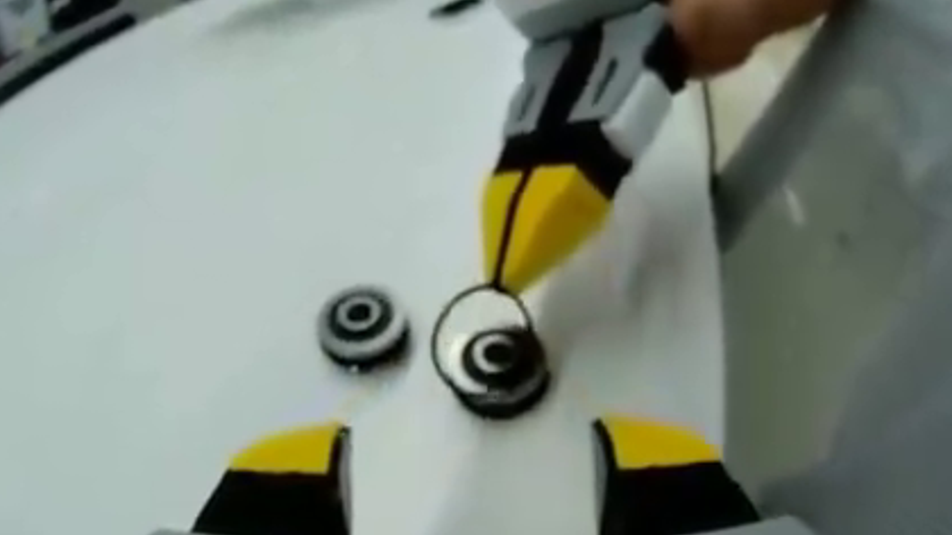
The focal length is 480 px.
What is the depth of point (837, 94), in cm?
22.4
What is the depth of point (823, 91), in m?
0.234
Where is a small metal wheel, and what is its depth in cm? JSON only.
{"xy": [363, 327], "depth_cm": 20.3}
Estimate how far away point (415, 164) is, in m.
0.341
